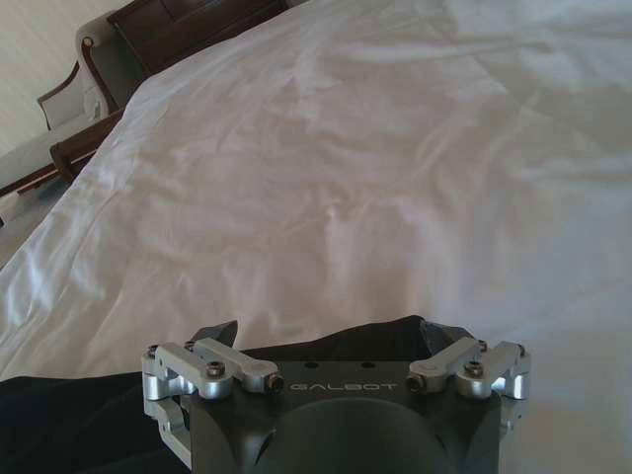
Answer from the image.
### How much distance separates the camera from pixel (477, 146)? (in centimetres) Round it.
39 centimetres

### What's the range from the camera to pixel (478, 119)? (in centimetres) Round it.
43 centimetres

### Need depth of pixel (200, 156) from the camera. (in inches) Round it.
27 inches

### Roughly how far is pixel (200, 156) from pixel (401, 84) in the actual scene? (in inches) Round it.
14 inches

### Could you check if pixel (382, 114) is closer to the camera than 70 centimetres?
Yep

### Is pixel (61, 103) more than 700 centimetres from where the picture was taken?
Nope

